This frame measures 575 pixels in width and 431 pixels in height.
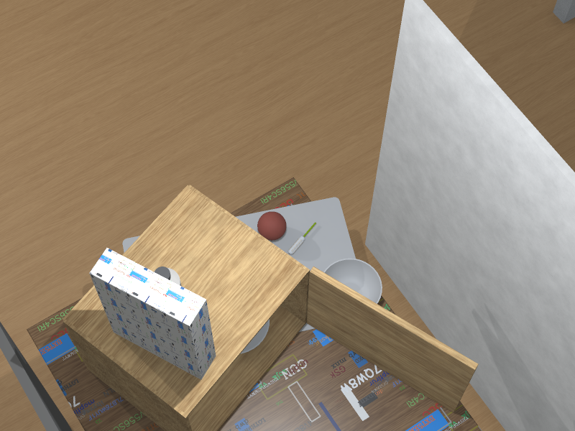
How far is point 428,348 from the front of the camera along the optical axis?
204.8 cm

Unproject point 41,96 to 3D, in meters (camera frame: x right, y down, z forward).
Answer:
(-0.806, -0.390, 3.461)

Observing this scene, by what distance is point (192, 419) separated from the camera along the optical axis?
2.241 m

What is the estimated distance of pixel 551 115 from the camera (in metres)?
3.436

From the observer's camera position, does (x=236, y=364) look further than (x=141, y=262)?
Yes

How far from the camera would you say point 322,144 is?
3.383 meters

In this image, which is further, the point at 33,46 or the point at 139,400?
the point at 33,46

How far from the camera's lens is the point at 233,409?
2251mm

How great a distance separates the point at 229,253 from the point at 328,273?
0.336 meters

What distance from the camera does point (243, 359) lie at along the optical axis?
7.550 feet

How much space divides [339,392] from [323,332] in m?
0.138

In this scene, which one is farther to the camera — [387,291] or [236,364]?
[387,291]

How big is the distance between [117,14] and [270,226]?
1519mm

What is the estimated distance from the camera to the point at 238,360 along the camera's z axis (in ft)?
7.545

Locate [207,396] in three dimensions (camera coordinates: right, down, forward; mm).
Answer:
(-172, 387, 2264)

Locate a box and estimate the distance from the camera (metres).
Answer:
[154,312], 1.770 metres

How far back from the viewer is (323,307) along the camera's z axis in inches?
86.84

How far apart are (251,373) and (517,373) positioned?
2.506 ft
